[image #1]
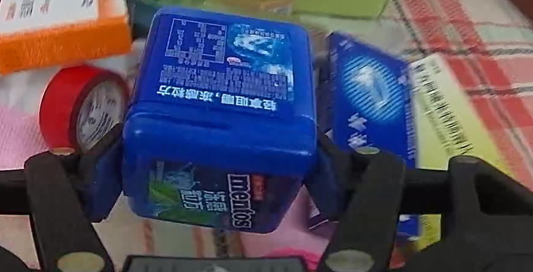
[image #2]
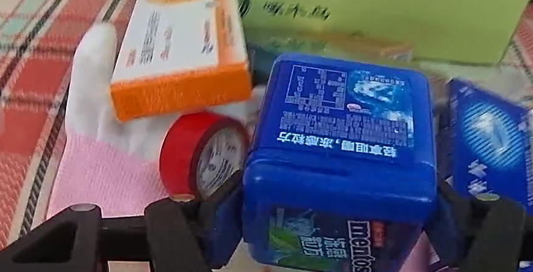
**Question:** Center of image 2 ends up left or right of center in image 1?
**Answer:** Left

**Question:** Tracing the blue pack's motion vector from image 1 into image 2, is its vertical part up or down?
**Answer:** Down

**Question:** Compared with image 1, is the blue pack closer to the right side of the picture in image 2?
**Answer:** Yes

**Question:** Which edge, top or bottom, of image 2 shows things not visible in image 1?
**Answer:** Top

